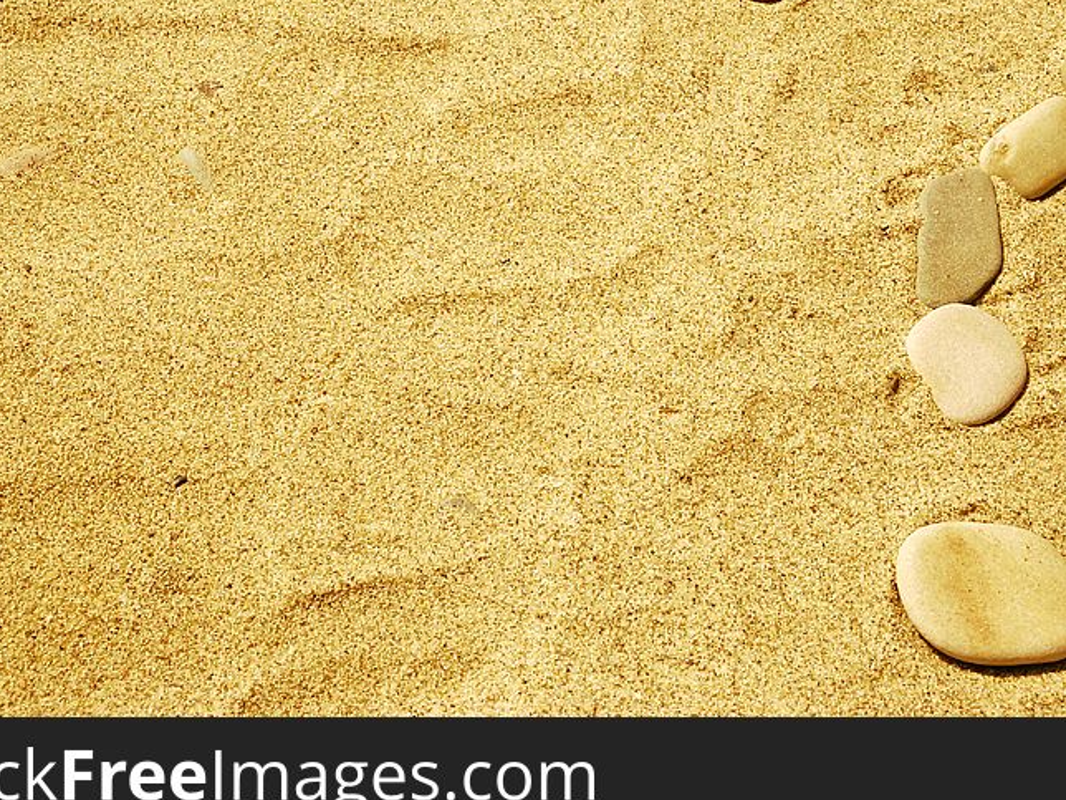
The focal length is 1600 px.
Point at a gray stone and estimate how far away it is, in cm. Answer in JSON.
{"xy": [959, 237], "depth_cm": 54.8}
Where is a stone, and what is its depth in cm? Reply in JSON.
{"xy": [990, 593], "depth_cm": 49.6}
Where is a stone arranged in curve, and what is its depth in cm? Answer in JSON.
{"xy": [955, 236], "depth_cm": 54.8}
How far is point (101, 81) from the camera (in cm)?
58.9
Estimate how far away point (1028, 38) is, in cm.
58.4
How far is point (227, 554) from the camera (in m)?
0.51
